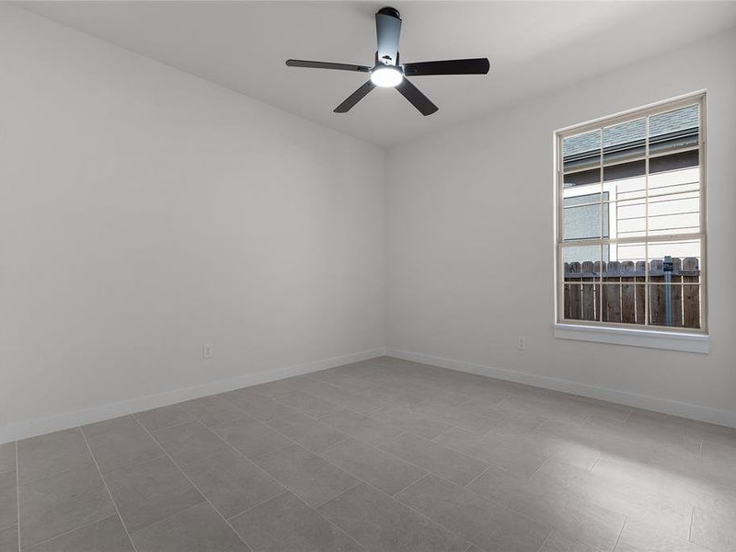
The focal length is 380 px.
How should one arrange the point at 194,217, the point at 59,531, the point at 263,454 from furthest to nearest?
the point at 194,217
the point at 263,454
the point at 59,531

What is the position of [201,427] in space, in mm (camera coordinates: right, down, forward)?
(-1214, 1107, 2804)

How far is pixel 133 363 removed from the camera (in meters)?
3.14

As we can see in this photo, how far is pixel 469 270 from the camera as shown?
4399 millimetres

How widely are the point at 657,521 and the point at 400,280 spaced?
147 inches

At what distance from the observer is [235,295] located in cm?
380

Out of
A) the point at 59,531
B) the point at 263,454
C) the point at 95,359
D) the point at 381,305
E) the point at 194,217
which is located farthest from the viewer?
the point at 381,305

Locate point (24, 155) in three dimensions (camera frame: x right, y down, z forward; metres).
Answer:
(-2.36, -0.83, 2.65)

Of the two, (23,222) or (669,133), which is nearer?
(23,222)

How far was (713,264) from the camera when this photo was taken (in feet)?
9.31

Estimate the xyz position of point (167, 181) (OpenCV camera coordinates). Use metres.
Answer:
(-1.74, -0.82, 3.33)

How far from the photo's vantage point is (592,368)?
342 cm

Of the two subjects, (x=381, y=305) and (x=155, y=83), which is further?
(x=381, y=305)

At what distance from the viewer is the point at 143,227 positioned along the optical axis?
319 cm

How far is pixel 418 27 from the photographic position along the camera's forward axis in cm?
274

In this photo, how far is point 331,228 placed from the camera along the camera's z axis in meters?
4.70

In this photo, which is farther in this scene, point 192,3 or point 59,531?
point 192,3

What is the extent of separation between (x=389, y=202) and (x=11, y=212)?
153 inches

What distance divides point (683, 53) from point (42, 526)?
501cm

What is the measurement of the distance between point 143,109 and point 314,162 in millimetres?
1811

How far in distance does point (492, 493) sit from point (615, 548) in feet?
1.78

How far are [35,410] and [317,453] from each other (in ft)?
6.63

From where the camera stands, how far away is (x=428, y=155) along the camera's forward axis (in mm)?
4836
